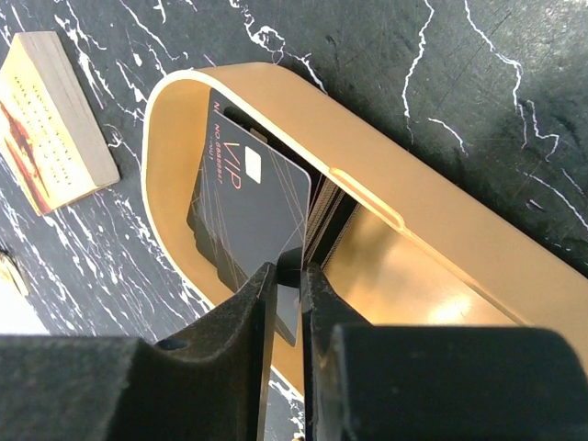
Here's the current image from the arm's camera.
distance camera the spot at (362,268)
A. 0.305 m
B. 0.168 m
B
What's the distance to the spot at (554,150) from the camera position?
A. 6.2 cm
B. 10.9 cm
B
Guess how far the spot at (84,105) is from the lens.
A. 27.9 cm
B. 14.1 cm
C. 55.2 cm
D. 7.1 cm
A
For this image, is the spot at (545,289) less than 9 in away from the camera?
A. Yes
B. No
A
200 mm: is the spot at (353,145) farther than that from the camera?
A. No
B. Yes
A
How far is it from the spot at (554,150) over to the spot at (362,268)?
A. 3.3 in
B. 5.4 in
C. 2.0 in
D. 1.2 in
A
